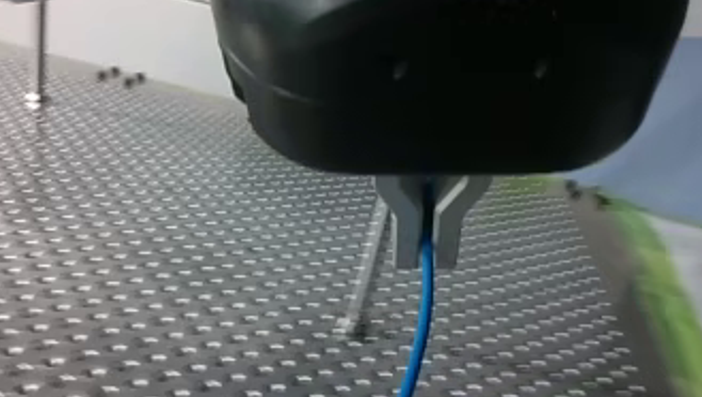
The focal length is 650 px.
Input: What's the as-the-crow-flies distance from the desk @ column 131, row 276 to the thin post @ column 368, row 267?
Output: 13.7 cm
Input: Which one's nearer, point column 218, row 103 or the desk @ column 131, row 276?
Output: the desk @ column 131, row 276
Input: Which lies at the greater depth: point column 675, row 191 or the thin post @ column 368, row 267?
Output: point column 675, row 191
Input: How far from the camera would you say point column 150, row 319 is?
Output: 34.4 cm
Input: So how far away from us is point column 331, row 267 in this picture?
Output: 43.3 cm
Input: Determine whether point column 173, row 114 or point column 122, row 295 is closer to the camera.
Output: point column 122, row 295
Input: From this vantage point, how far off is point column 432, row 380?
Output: 34.5 cm
